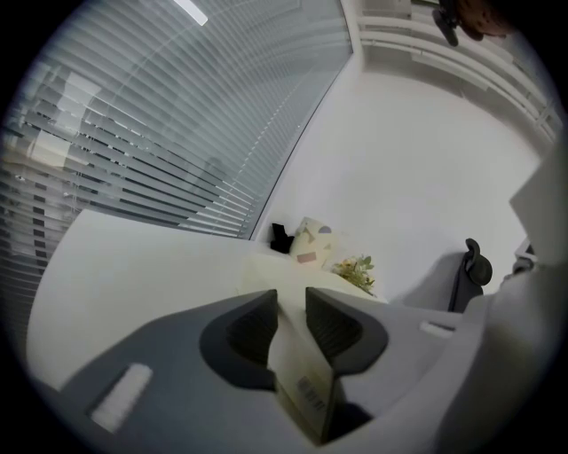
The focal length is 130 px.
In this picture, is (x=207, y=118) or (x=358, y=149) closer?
(x=207, y=118)

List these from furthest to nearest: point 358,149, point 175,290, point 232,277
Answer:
1. point 358,149
2. point 232,277
3. point 175,290

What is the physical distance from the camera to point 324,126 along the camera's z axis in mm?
632

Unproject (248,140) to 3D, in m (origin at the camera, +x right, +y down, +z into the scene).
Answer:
(-0.114, -0.274, 0.376)

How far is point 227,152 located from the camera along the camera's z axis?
1.117 ft

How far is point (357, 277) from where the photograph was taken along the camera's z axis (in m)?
0.47

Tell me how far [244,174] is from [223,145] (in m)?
0.12

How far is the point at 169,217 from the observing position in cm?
28.0

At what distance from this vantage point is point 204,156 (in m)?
0.29

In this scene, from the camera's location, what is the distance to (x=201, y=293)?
0.451ft

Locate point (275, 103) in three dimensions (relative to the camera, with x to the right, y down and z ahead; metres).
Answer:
(-0.033, -0.439, 0.375)

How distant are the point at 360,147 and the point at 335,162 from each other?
18.3 centimetres

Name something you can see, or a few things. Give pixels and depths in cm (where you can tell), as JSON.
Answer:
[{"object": "cream board", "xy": [305, 380]}, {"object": "patterned pot", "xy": [313, 245], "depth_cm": 51.9}]

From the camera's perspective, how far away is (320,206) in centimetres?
70.4

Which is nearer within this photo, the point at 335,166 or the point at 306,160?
the point at 306,160

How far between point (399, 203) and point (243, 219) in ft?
2.40

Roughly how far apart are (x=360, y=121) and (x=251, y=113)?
0.76 metres

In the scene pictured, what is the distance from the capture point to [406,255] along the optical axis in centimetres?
49.2
